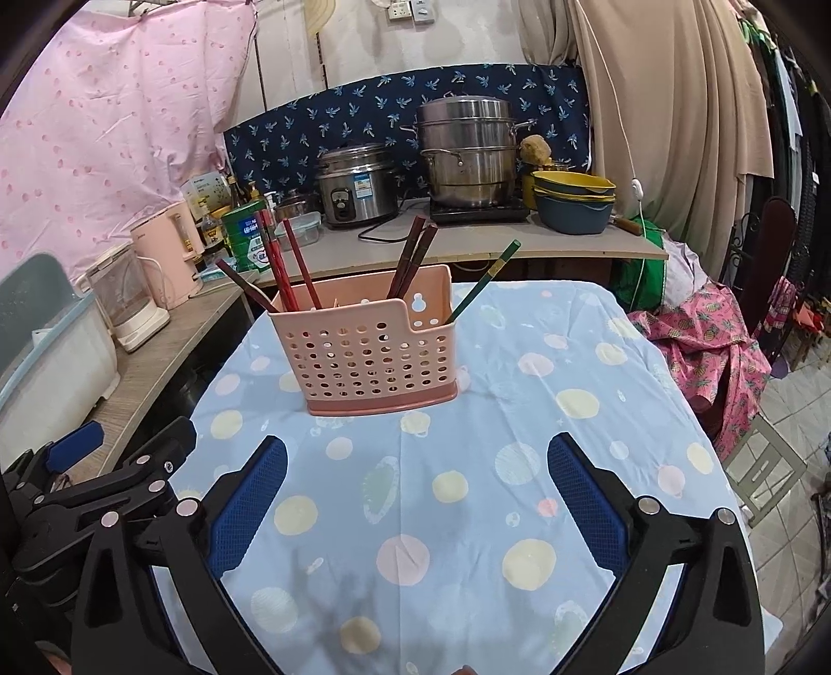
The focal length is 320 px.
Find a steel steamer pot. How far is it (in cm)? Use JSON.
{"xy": [466, 134], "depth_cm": 69.0}
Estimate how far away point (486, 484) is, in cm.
28.2
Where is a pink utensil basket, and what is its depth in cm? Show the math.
Pixel: (370, 354)
Opposite edges: (287, 354), (454, 333)
Size in pixels = √((454 - 287)² + (354 - 333)²) = 168 px
Physical size ≈ 17.6 cm
Distance = focal length · physical size / size in pixels = 320 · 17.6 / 168 = 33.5 cm
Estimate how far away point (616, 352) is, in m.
0.404
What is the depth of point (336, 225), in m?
0.948
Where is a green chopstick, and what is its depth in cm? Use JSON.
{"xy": [512, 249], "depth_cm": 24.1}
